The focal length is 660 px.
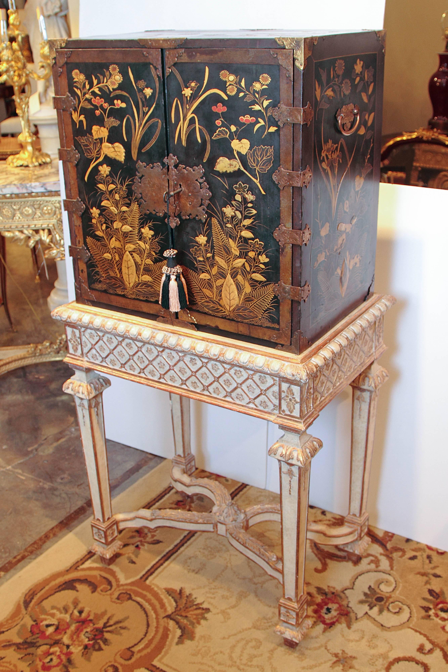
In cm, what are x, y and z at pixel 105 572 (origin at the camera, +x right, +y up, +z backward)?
(-39, -77, -214)

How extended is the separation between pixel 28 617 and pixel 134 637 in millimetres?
338

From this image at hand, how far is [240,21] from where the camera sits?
194 centimetres

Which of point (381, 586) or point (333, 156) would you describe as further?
point (381, 586)

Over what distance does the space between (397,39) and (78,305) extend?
2.81m

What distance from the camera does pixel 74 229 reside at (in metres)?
1.81

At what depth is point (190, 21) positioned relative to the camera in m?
2.03

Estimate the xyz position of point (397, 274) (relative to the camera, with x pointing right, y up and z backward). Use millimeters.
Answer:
(528, 188, -2008)

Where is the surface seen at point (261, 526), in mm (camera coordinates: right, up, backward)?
(133, -677, -2338)

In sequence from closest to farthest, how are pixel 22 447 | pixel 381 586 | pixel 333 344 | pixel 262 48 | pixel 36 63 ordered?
pixel 262 48 → pixel 333 344 → pixel 381 586 → pixel 22 447 → pixel 36 63

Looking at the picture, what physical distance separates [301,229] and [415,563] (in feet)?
4.23

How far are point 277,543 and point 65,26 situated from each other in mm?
2885

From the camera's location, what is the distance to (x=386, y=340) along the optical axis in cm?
209

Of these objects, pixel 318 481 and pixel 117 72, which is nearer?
pixel 117 72

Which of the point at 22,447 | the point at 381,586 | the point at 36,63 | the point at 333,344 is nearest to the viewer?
the point at 333,344

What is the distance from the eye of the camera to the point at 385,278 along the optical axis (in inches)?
80.2

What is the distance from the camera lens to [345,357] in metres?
1.72

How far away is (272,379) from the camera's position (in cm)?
157

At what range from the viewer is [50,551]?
224 centimetres

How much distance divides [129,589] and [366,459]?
845 millimetres

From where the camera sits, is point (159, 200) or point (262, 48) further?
point (159, 200)

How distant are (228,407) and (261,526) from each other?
83cm

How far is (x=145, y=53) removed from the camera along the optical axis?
1.50 m
